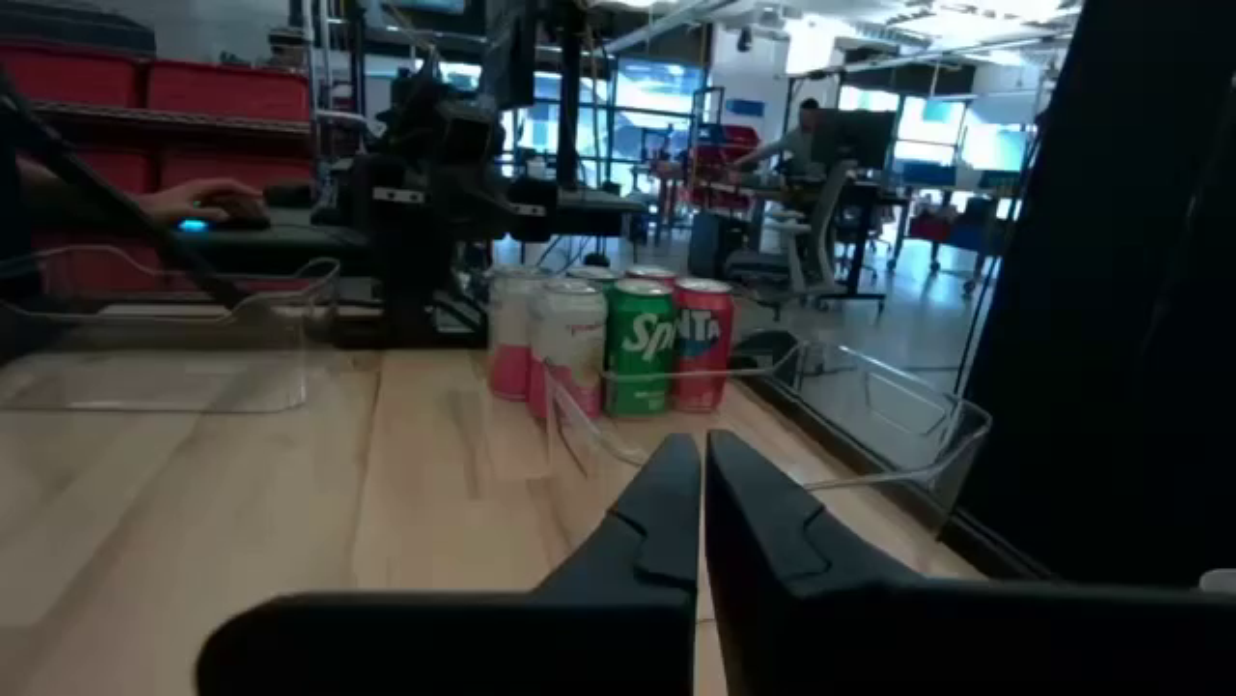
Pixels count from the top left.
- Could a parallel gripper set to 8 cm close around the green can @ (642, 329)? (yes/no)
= yes
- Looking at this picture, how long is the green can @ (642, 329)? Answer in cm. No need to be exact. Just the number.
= 12
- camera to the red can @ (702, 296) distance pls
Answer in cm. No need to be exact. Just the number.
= 58
